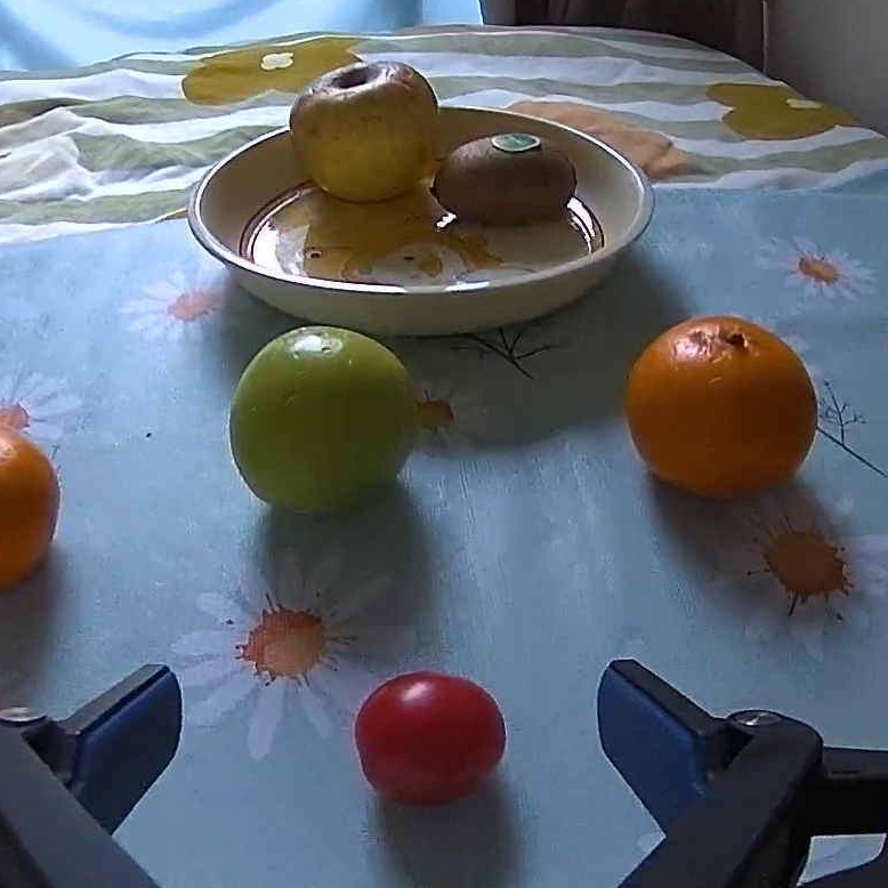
**Would it be wrong to call the small red tomato at column 428, row 734 the larger one compared with the yellow apple?**
yes

**At the same distance, could all of the yellow apple be captured in a frame sized to just contain the small red tomato at column 428, row 734?**
no

**To bring the camera into contact with one of the kiwi or the small red tomato at column 428, row 734, which needs more travel?**
the kiwi

**From the camera's view, would pushing the kiwi on its left side make it slide toward the yellow apple?**
no

**To make space for a caption beside the kiwi, away from the yellow apple, should the image be padded on the right or left edge?**
right

**If fog creeps into the image from the bottom edge, which of the kiwi or the small red tomato at column 428, row 734 is swallowed first?**
the small red tomato

